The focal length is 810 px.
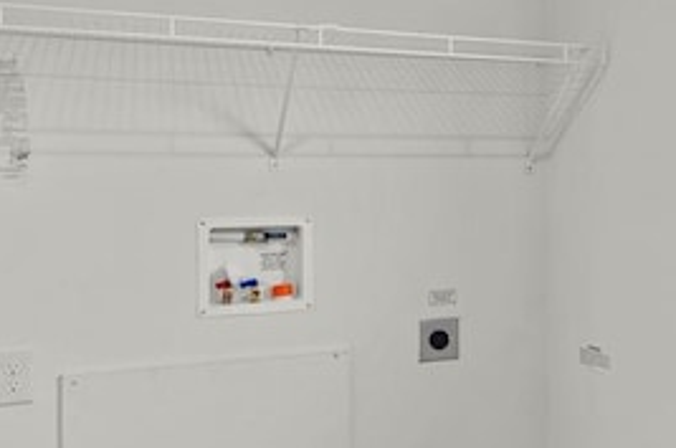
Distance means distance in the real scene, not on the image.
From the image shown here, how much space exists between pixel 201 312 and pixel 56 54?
67cm

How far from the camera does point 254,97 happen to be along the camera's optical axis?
1983 millimetres

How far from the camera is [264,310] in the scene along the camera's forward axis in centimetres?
203

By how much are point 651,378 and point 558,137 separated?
2.24 ft

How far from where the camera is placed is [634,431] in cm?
185

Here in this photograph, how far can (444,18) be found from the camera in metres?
2.10

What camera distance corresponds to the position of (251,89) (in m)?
1.98

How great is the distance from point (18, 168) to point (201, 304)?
50 cm

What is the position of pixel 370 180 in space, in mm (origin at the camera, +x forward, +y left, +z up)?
(2077, -91, 114)

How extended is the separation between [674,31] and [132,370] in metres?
1.43

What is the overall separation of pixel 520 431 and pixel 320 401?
1.92 feet

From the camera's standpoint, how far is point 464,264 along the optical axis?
7.11 feet

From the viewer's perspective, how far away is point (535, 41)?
2.08 m

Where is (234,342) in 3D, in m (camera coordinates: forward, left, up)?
(2.03, 0.24, -0.28)

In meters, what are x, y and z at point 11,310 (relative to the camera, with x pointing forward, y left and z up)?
(1.91, 0.69, -0.18)

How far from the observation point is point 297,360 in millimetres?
2057

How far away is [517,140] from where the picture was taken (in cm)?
217

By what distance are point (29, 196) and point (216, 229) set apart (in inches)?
15.9
